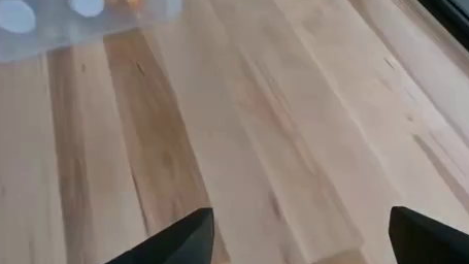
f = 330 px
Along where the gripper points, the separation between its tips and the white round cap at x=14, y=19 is 0.16m.
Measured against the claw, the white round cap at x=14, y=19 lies left.
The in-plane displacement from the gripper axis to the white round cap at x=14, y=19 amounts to 0.20m left and 0.07m up.
